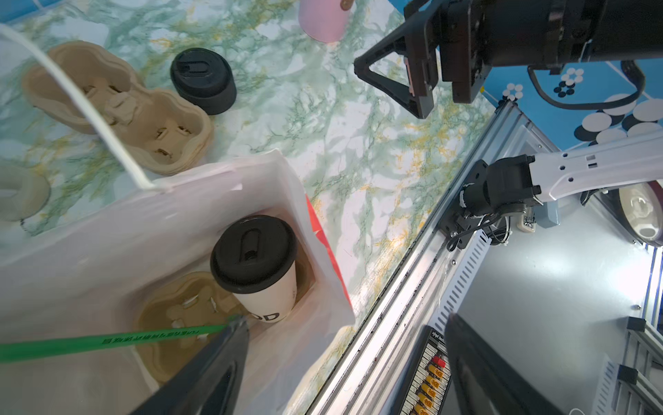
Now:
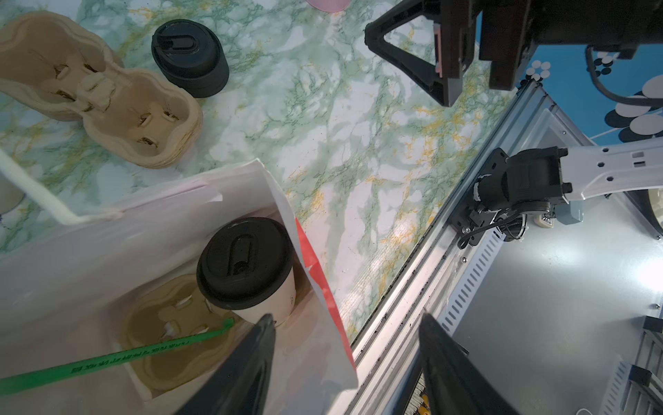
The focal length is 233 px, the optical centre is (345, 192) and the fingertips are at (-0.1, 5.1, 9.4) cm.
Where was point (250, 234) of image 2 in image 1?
[259, 228]
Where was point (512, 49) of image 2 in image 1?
[464, 72]
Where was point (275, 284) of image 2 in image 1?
[280, 272]
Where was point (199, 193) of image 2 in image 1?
[226, 179]
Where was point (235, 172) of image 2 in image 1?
[257, 161]
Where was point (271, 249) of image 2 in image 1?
[277, 240]
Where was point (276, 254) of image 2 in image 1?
[280, 246]
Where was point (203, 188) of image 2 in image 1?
[230, 175]
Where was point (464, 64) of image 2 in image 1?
[430, 85]
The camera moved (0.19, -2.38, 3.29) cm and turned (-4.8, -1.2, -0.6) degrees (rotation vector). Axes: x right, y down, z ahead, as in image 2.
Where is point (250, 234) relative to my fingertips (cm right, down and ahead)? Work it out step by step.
Same point in image 1: (259, 228)
Lens distortion: small
Without the rotation = (259, 228) rotated by (4.8, 1.2, 0.6) degrees = (265, 207)
Shift in y = 207 - 234 = -27 px
Pixels from centre = 207 - 192 = 15 px
Depth = (focal length * move down - pixels from centre * move ahead) / shift = (233 * (-2.38) - 15 * 3.29) / (-27) = (-554.54 - 49.35) / (-27) = -603.89 / (-27) = 22.4 cm
Right of the camera ≈ -9.2 cm
Down from the camera ≈ 3.8 cm
Offset = (right, down, depth) - fingertips = (-9.2, 3.8, 22.4) - (-0.1, 5.1, 9.4) = (-9.1, -1.3, 13.0) cm
Would the fingertips close on that exact spot? no
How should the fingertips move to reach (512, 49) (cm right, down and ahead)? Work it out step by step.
Same point in image 1: (464, 72)
Lens distortion: small
Without the rotation = (464, 72) rotated by (4.8, 1.2, 0.6) degrees = (478, 46)
Shift in x = 478 - 512 = -34 px
Pixels from centre = 478 - 345 = 133 px
Depth = (focal length * move right - pixels from centre * move ahead) / shift = (233 * 0.19 - 133 * 3.29) / (-34) = (44.27 - 437.57) / (-34) = -393.3 / (-34) = 11.6 cm
Right of the camera ≈ 8.3 cm
Down from the camera ≈ -6.6 cm
Offset = (right, down, depth) - fingertips = (8.3, -6.6, 11.6) - (-0.1, 5.1, 9.4) = (8.4, -11.7, 2.2) cm
Would the fingertips close on that exact spot? no
